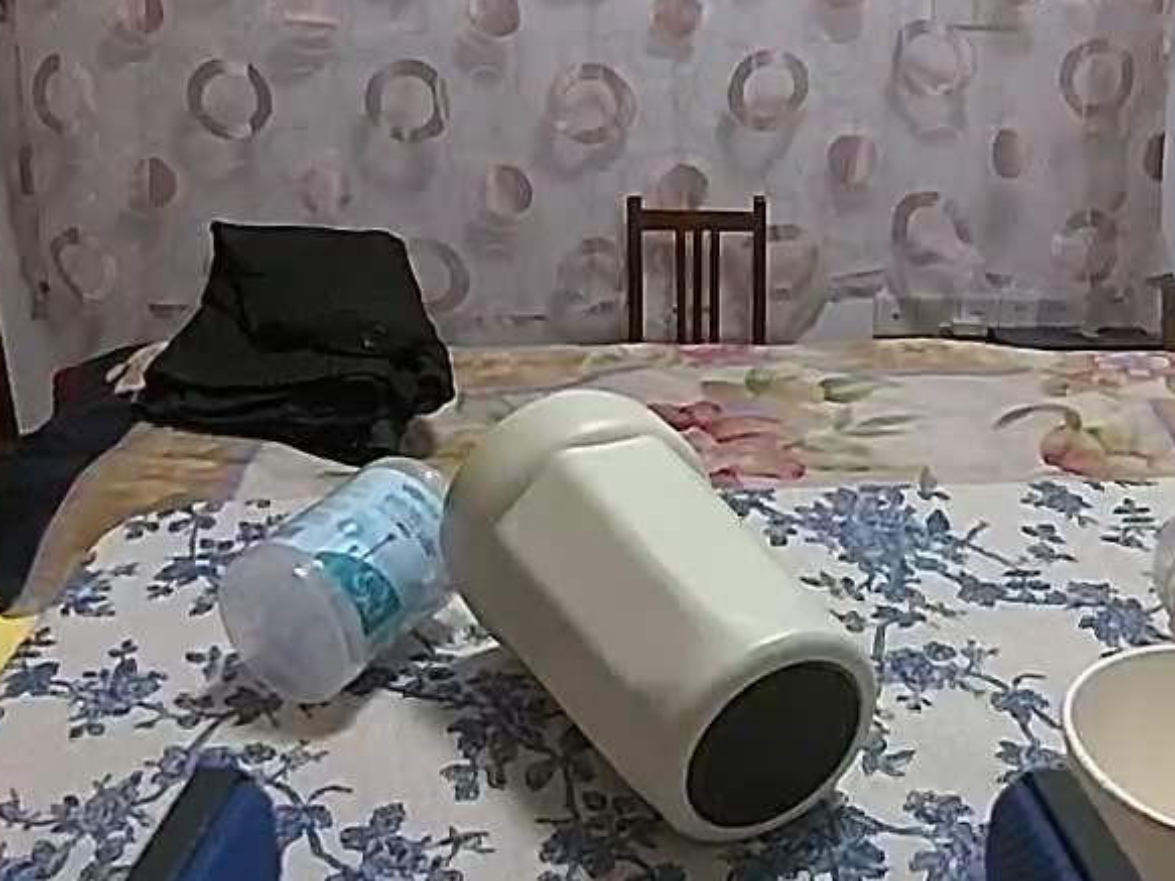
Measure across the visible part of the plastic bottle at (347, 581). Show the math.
Actual size: about 5.4 cm
Edge pixels: (296, 511), (396, 648)
Apparent size = sqrt((396 - 296)^2 + (648 - 511)^2) = 170 px
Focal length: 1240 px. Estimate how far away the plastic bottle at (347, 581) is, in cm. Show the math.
Distance = focal length * actual size / apparent size = 1240 * 5.4 / 170 = 39.4 cm
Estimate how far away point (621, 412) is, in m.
0.397
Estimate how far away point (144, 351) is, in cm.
143.5
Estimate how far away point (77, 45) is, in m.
2.009
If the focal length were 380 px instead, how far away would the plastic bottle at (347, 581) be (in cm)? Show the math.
Distance = focal length * actual size / apparent size = 380 * 5.4 / 170 = 12.1 cm
